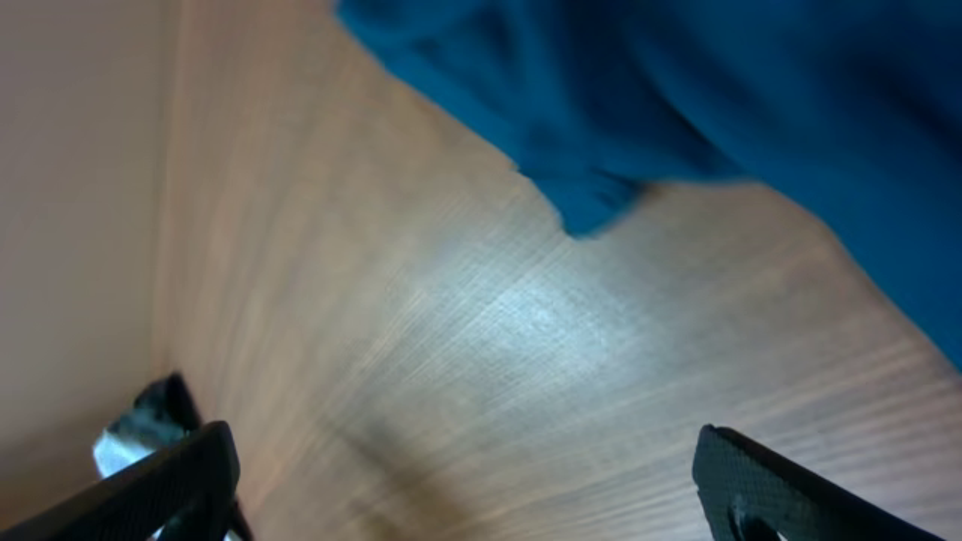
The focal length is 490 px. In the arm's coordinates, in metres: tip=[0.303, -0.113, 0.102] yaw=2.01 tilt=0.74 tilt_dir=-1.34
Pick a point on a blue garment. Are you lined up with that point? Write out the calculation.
Blue garment: at (797, 92)
Going straight down, the gripper lands at: (688, 301)
Error right in the image ≈ 0.025 m
Error up in the image ≈ 0.070 m
Image right, in the arm's axes = (cos(yaw), sin(yaw)) = (cos(2.01), sin(2.01)) = (-0.425, 0.905)
Image up, in the arm's axes = (-sin(yaw), cos(yaw)) = (-0.905, -0.425)
Move = error right × image right + error up × image up = 0.025 × (-0.425, 0.905) + 0.070 × (-0.905, -0.425) = (-0.074, -0.007) m
Goal = tip + move = (0.303, -0.113) + (-0.074, -0.007) = (0.229, -0.120) m
Distance to move = √((-0.074)² + (-0.007)²) = 0.074 m
Lined up (within 0.02 m)? 0.074 ≥ 0.02, so no
